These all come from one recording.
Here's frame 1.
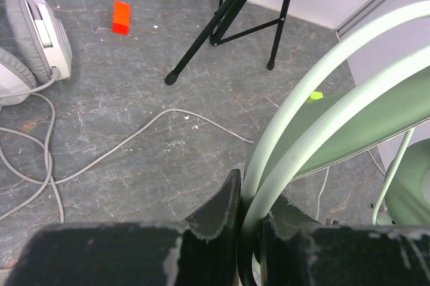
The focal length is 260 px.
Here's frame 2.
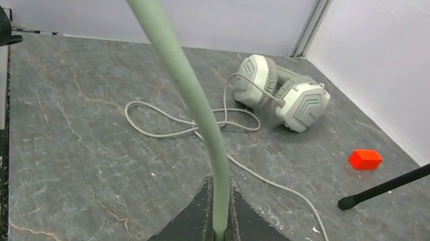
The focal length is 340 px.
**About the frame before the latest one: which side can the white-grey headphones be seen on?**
Left

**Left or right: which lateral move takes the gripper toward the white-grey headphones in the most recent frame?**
Right

